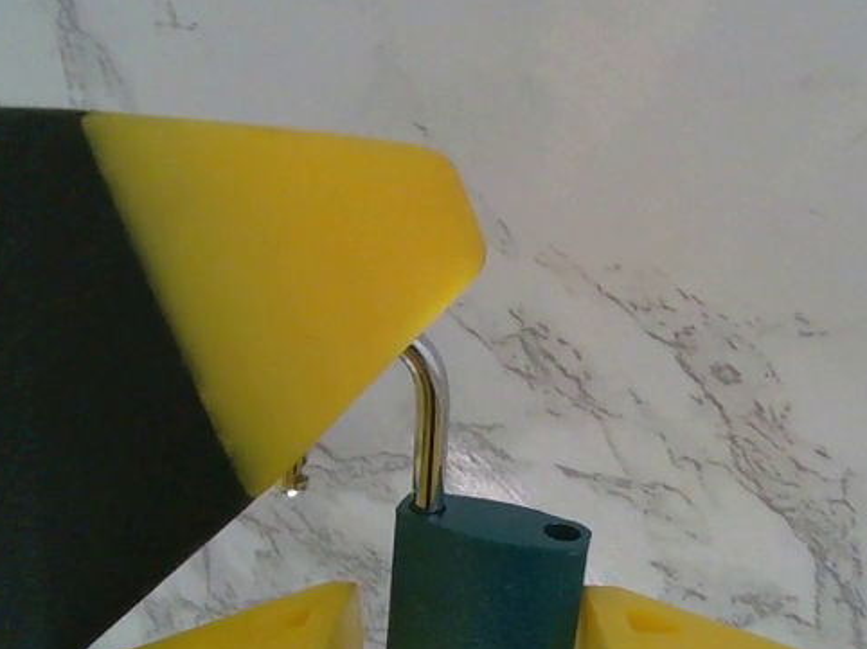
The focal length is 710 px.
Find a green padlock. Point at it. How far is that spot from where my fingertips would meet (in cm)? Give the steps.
Where the fingertips would meet: pixel (468, 620), depth ≈ 9.3 cm
Green padlock: pixel (486, 603), depth ≈ 8.6 cm
Forward = object depth - fingertip depth = 8.6 - 9.3 = -0.7 cm
Right of the fingertips ≈ 0.2 cm
Down from the fingertips ≈ -0.5 cm
Straight-line distance = √(forward² + right² + down²) = √((-0.7)² + 0.2² + (-0.5)²) = 0.9 cm
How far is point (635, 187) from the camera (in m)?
0.143
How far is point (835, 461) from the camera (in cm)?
13.4
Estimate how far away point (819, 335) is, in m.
0.132
